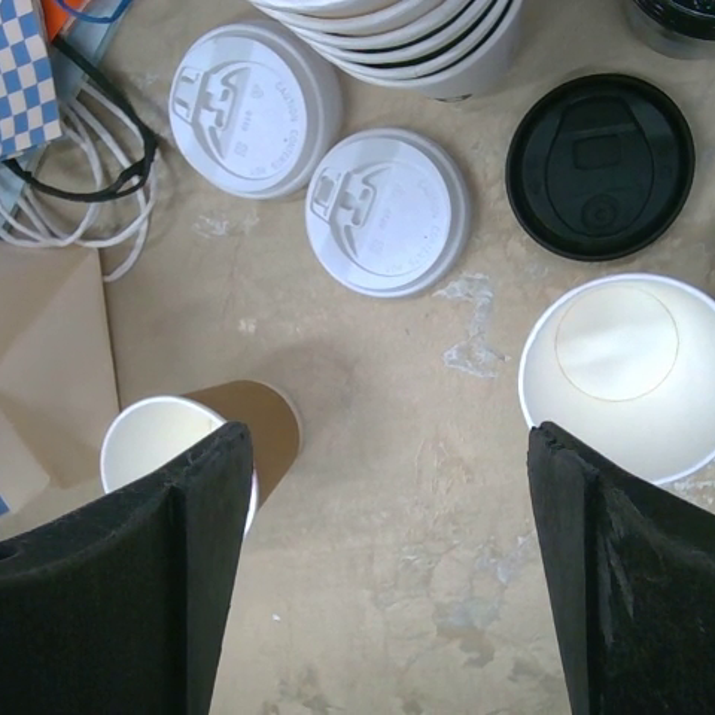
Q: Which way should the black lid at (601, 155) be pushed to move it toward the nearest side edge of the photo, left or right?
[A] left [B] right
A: B
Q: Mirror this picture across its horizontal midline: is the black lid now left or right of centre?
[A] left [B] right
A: B
